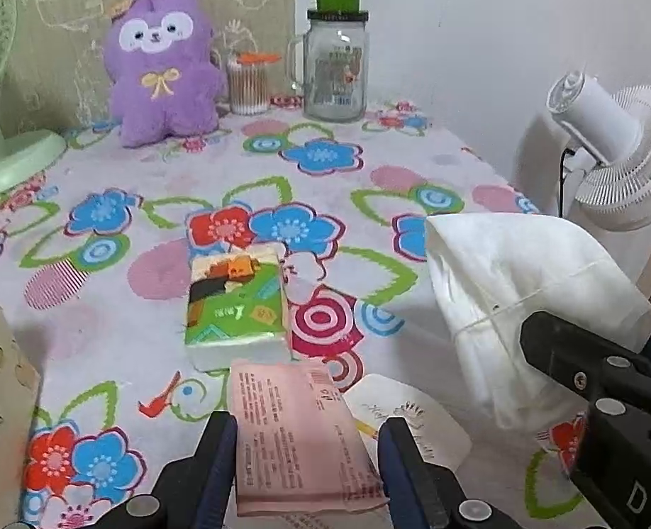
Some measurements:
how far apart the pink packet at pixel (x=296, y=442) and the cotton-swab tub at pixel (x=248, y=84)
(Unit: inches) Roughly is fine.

~20 in

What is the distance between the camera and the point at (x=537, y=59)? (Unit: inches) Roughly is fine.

~26 in

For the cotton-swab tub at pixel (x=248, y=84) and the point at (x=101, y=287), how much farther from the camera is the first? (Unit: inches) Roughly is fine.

~10 in

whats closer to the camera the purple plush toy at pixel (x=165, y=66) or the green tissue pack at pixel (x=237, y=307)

the green tissue pack

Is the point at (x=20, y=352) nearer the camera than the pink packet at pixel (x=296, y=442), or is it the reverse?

the pink packet at pixel (x=296, y=442)

